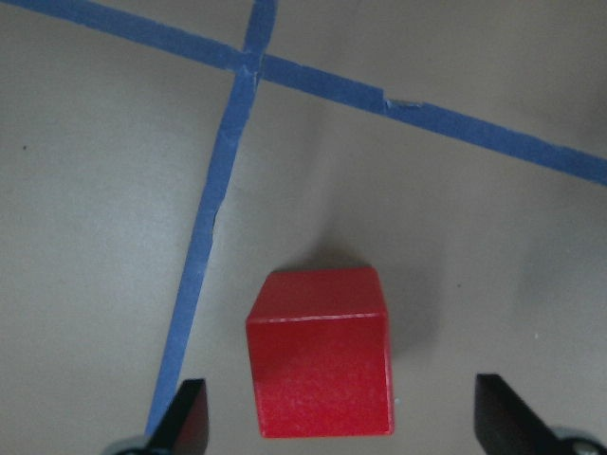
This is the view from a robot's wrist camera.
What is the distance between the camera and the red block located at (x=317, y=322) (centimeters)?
14.9 cm.

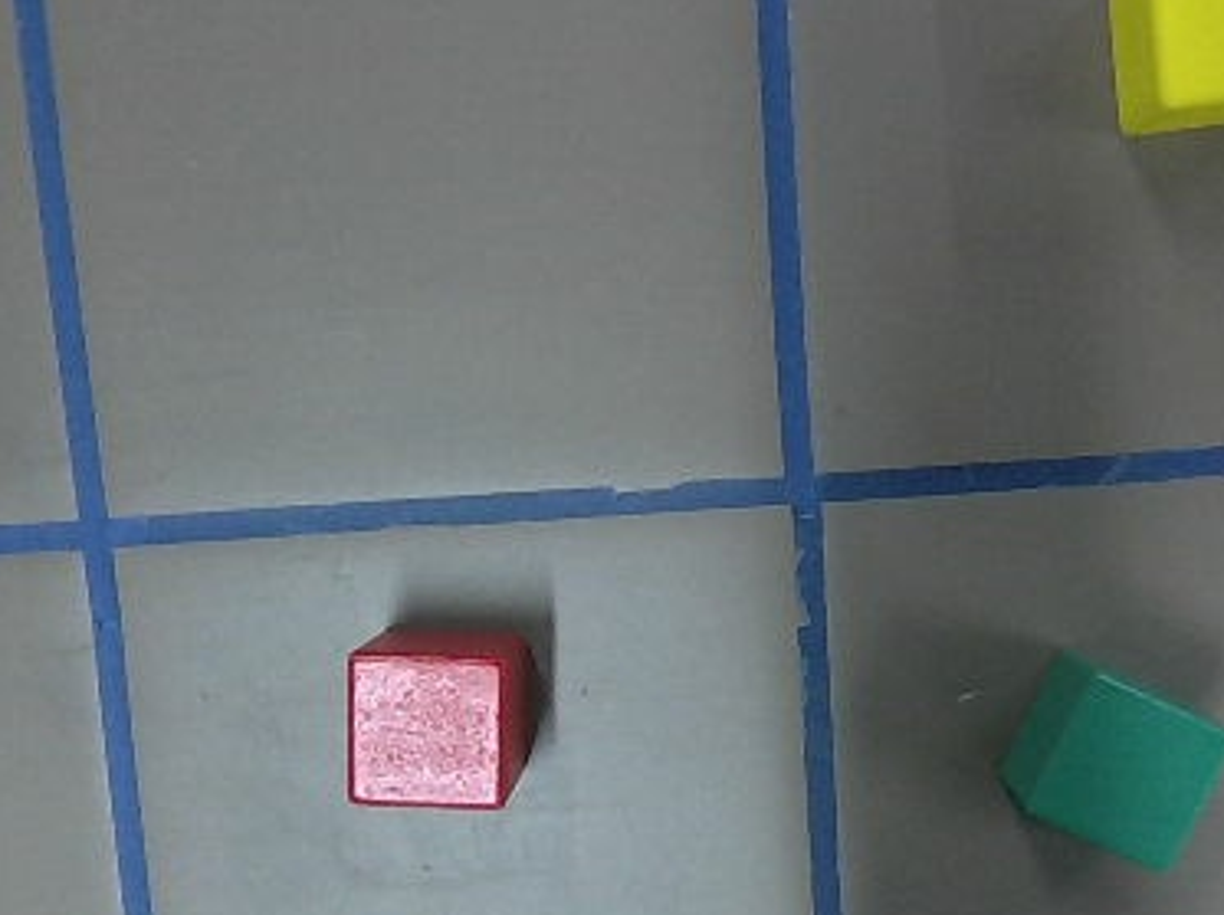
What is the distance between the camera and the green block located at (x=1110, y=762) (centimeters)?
48.9 cm.

